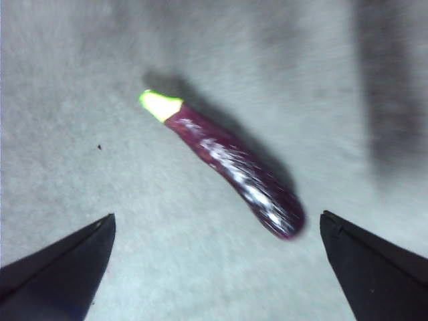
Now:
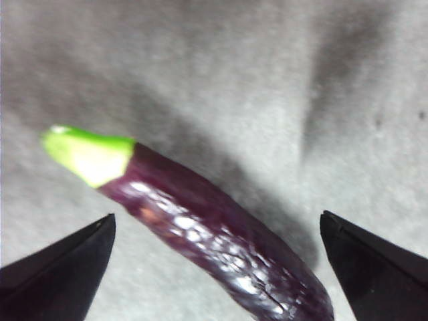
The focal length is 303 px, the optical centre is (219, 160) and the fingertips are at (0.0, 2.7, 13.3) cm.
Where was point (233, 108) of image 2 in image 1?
[232, 86]
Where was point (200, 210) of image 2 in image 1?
[217, 136]
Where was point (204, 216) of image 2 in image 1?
[219, 139]
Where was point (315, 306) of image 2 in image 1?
[290, 200]
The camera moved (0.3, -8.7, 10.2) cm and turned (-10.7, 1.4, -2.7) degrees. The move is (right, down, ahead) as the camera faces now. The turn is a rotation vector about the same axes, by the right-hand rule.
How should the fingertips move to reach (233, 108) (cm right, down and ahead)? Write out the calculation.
Match in image 1: (232, 86)
Lens distortion: small
Corrected for the turn = (232, 86) rotated by (10.7, -1.4, 2.7) degrees = (230, 23)
Disparity in y = 23 - 108 = -85 px
Pixels from centre = 23 - 160 = -137 px
Depth = (focal length * move down - pixels from centre * move ahead) / disparity = (303 * (-8.7) - (-137) * 10.2) / (-85) = (-2636.1 - (-1397.4)) / (-85) = -1238.7 / (-85) = 14.6 cm
Right of the camera = (x - centre x) * depth / focal length = (233 - 219) * 14.6 / 303 = 0.7 cm
Down from the camera = (y - centre y) * depth / focal length = (108 - 160) * 14.6 / 303 = -2.5 cm
Offset = (right, down, depth) - fingertips = (0.7, -2.5, 14.6) - (0.0, 2.7, 13.3) = (0.7, -5.2, 1.3) cm
If I closed now, would that point be between the fingertips? no
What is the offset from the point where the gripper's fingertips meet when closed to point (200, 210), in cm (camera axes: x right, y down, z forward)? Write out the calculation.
Match in image 1: (217, 136)
Lens distortion: small
Corrected for the turn = (217, 136) rotated by (10.7, -1.4, 2.7) degrees = (212, 77)
Disparity in y = 77 - 210 = -133 px
Pixels from centre = 77 - 160 = -83 px
Depth = (focal length * move down - pixels from centre * move ahead) / disparity = (303 * (-8.7) - (-83) * 10.2) / (-133) = (-2636.1 - (-846.6)) / (-133) = -1789.5 / (-133) = 13.5 cm
Right of the camera = (x - centre x) * depth / focal length = (200 - 219) * 13.5 / 303 = -0.8 cm
Down from the camera = (y - centre y) * depth / focal length = (210 - 160) * 13.5 / 303 = 2.2 cm
Offset = (right, down, depth) - fingertips = (-0.8, 2.2, 13.5) - (0.0, 2.7, 13.3) = (-0.8, -0.5, 0.2) cm
If I closed now, would that point be between the fingertips? yes
